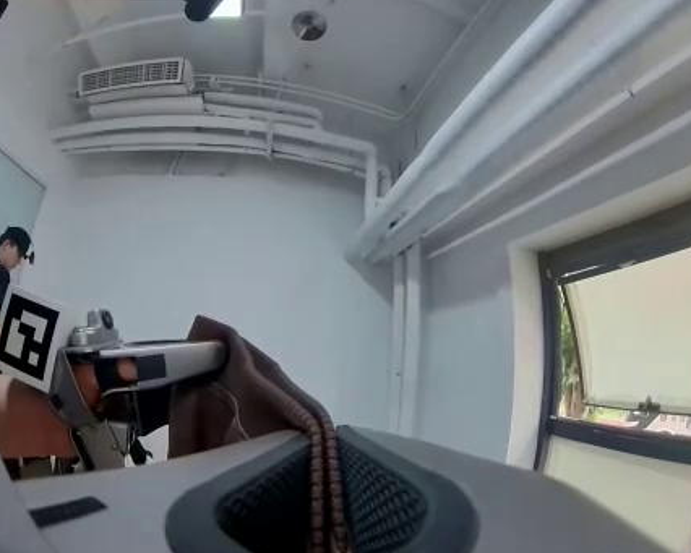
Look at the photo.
The real-world distance between pixel (537, 450) and pixel (365, 119) is approximately 2.88 metres.
The direct distance between pixel (283, 90) and pixel (506, 312) works out to 2.20 metres.
The actual distance between pixel (184, 295) and pixel (177, 326) is close to 0.25 metres.
From the lens, pixel (365, 119) is about 2.25 metres away.
From where the picture was taken, pixel (490, 346) is about 1.19 metres away.
Looking through the camera, pixel (283, 90) is about 1.73 metres away.
The estimated depth of pixel (177, 326) from the camera is 1.63 metres.
